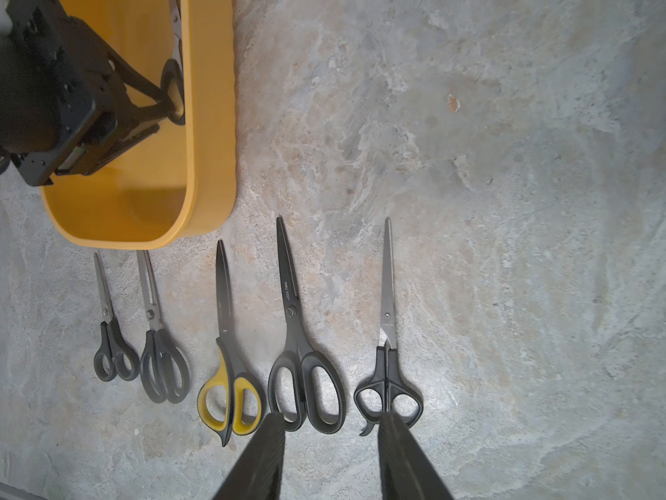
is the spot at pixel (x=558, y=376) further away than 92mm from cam Yes.
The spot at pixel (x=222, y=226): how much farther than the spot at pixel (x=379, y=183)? 49mm.
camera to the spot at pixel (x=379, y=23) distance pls 207mm.
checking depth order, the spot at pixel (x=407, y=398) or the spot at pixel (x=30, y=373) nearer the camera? The spot at pixel (x=407, y=398).
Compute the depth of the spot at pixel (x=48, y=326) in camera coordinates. 365mm.
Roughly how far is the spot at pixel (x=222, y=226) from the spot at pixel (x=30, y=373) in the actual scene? 398mm.
